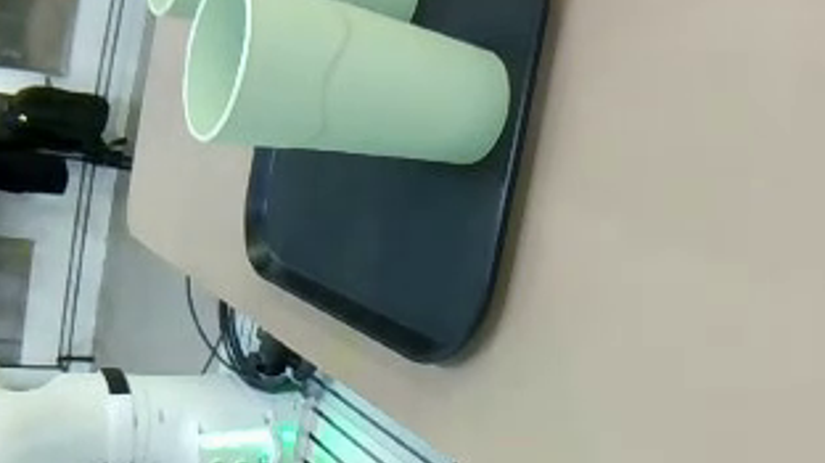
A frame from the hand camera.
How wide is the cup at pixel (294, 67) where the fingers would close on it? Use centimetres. 7.2
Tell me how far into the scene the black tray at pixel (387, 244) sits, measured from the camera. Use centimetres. 61.1
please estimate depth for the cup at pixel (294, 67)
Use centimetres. 43.2
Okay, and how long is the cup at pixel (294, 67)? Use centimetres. 17.1
